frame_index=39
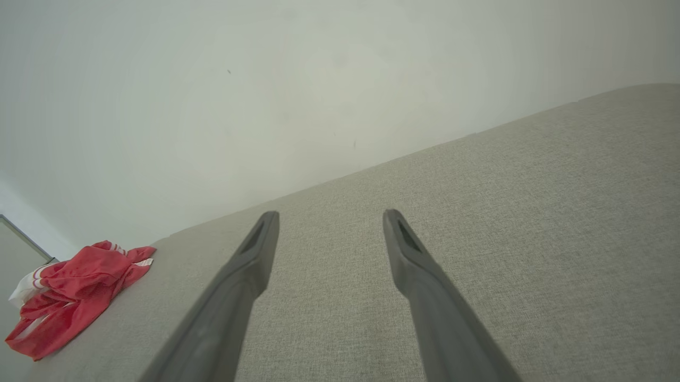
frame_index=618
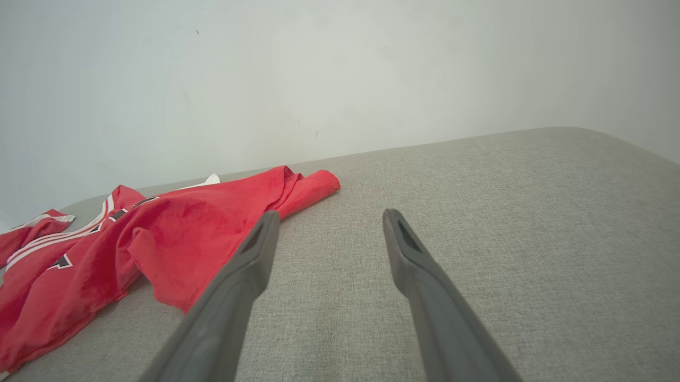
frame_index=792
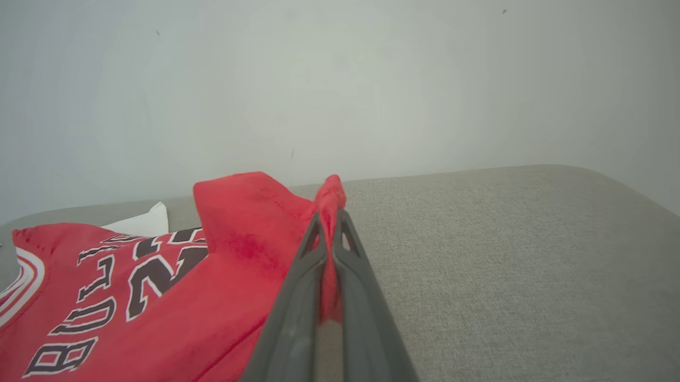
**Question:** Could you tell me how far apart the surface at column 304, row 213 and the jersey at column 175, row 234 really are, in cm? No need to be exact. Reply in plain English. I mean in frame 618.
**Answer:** It comes to 13 cm.

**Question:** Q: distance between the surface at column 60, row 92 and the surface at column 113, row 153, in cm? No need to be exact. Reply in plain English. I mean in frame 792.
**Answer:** Somewhere around 15 cm.

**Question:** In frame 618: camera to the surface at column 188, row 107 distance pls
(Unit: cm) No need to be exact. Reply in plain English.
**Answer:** Roughly 58 cm from the viewpoint.

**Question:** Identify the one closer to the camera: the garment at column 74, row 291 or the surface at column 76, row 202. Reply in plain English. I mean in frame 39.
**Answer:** Looks like the garment at column 74, row 291.

